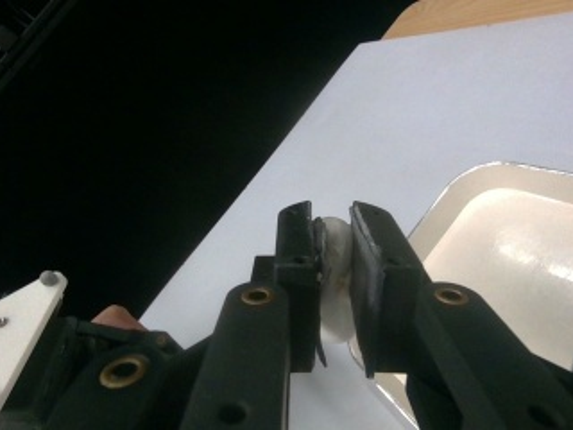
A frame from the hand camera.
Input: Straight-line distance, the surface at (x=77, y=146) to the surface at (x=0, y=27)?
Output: 28.2 cm.
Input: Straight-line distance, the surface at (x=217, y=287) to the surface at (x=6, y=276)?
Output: 79.3 cm.
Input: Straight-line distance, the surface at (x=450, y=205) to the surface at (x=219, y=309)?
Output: 24.5 cm.
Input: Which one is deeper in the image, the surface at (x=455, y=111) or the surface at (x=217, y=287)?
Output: The surface at (x=217, y=287).
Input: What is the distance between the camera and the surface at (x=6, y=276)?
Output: 93.5 cm.
